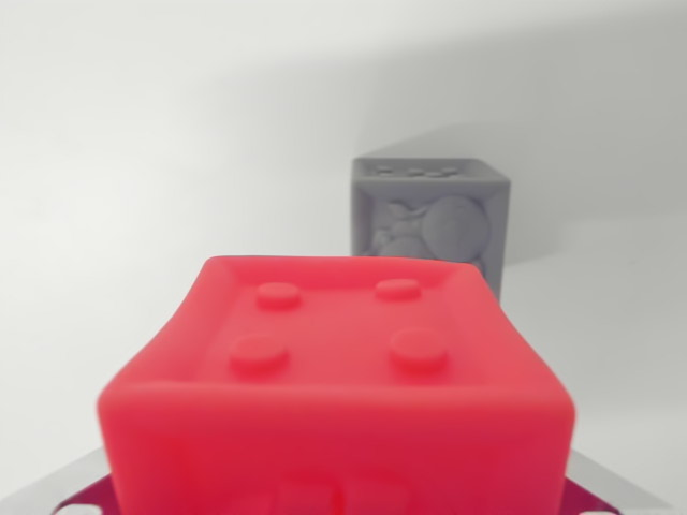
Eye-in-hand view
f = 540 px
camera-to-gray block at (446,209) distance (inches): 7.3
